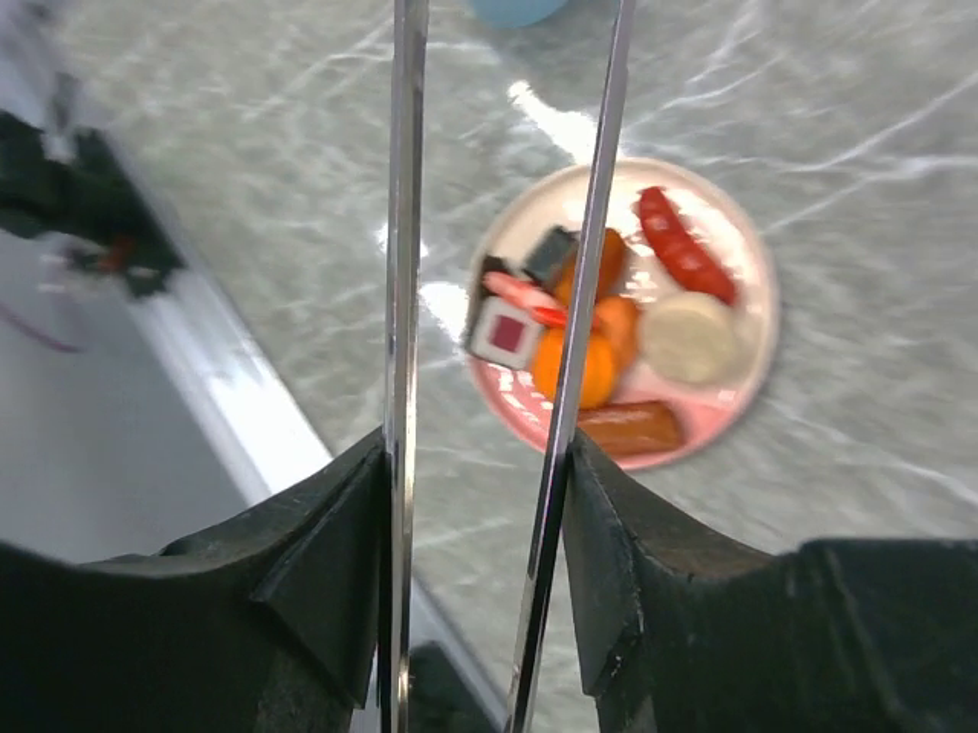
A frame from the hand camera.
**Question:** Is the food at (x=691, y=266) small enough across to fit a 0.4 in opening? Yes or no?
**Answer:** no

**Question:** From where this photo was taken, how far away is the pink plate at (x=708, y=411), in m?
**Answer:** 0.380 m

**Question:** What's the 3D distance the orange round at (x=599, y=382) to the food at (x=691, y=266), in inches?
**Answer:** 3.6 in

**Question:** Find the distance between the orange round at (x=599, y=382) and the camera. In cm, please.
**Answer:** 38.3 cm

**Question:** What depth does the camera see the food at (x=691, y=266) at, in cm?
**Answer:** 36.5 cm

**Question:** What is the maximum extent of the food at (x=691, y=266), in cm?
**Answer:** 7.9 cm

